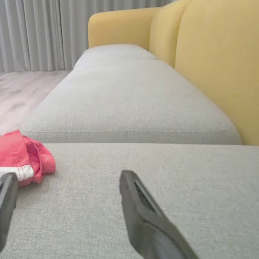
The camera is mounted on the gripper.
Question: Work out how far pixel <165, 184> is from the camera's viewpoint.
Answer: Close to 31.7 cm.

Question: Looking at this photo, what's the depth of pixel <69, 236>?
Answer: I'd estimate 22.2 cm.

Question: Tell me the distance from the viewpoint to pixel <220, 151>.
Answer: 44.1 cm from the camera.

